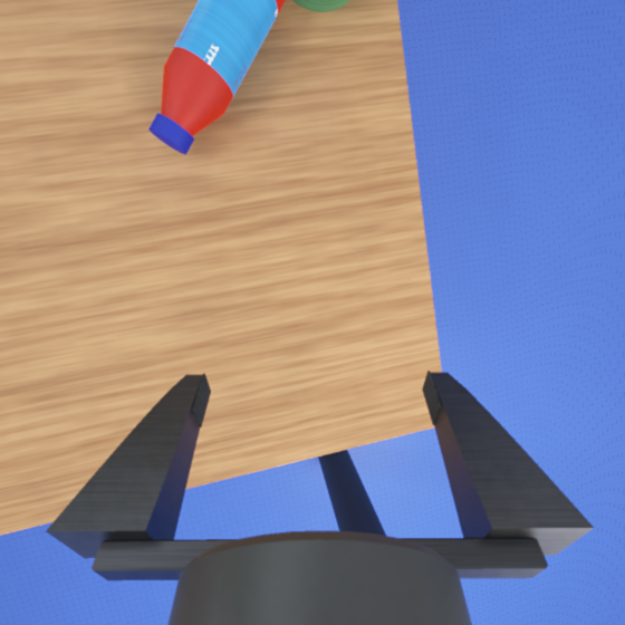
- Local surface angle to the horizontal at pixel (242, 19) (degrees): 31
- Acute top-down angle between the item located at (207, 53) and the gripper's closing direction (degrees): 59
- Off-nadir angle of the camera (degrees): 11
